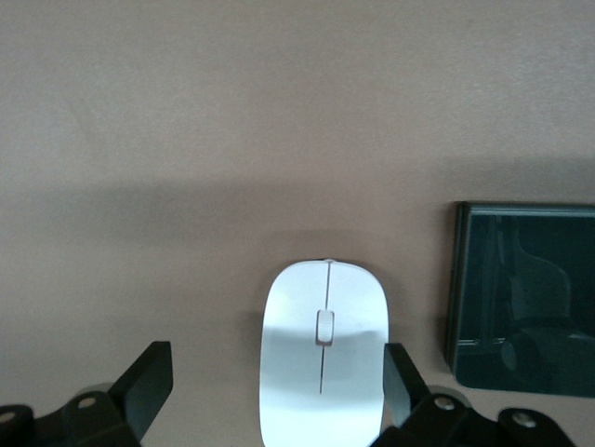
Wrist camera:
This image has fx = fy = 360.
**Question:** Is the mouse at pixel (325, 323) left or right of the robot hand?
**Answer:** I'd say right.

